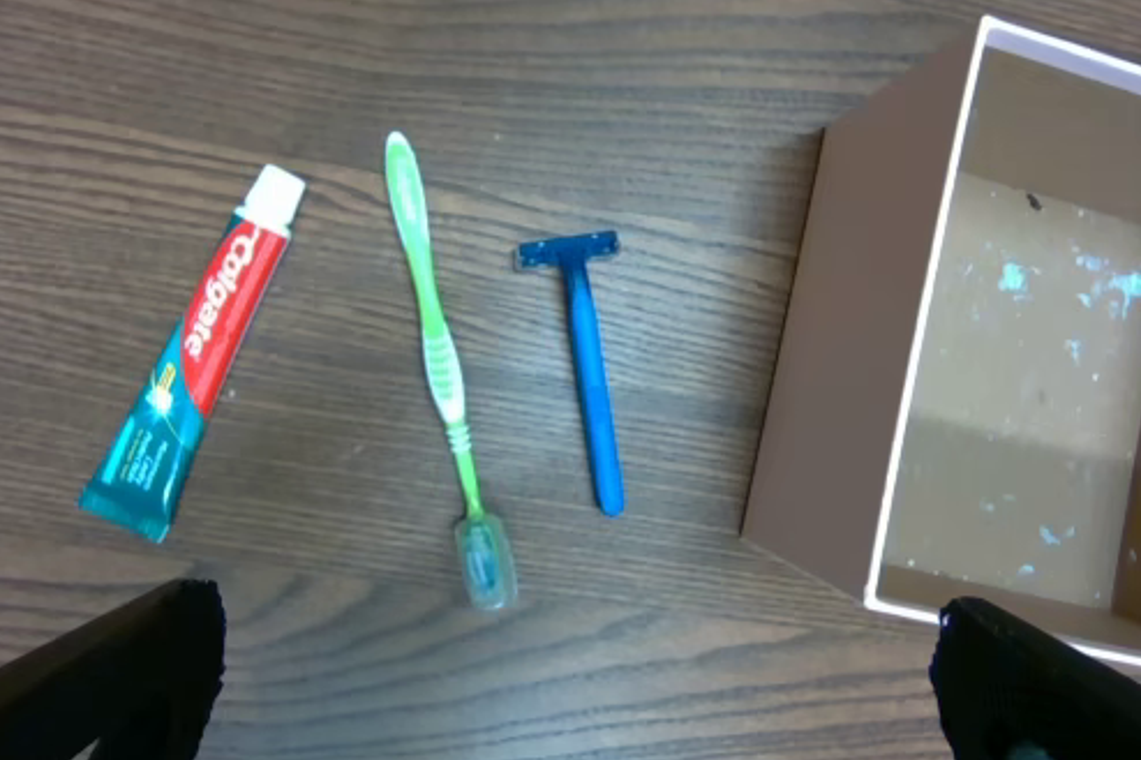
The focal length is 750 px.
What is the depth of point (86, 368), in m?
0.281
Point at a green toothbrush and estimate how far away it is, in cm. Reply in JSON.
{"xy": [483, 544], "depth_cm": 28.1}
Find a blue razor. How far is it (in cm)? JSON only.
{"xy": [564, 252], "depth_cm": 29.9}
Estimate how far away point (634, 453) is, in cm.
31.2
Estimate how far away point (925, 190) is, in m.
0.237
